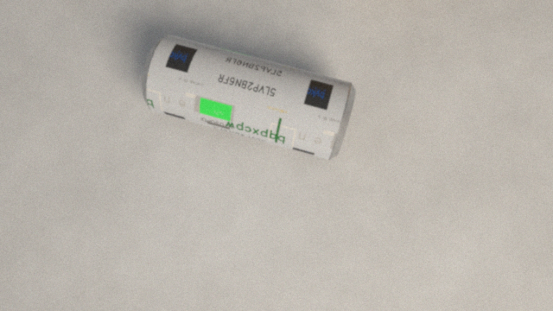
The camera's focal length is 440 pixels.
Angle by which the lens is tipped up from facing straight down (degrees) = 12
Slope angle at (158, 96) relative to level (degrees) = 52
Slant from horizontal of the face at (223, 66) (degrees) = 14
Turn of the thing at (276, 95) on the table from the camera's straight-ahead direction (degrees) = 70
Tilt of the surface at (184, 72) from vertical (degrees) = 80
